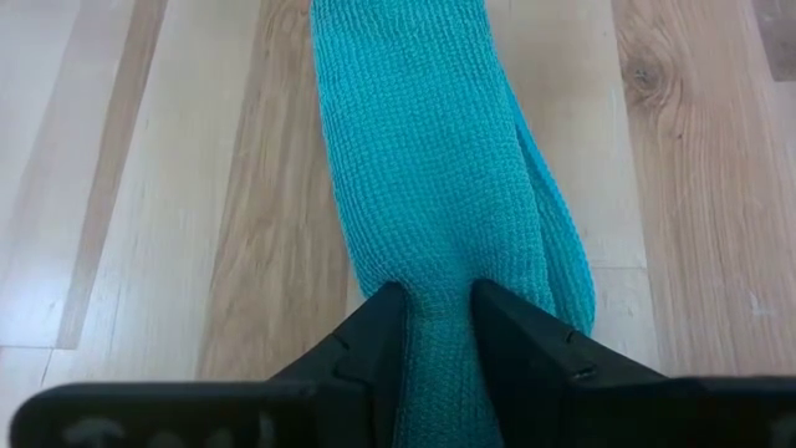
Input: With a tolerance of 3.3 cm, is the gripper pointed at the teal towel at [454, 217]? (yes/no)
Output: yes
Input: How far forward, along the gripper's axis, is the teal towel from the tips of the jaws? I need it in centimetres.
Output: 1.3 cm
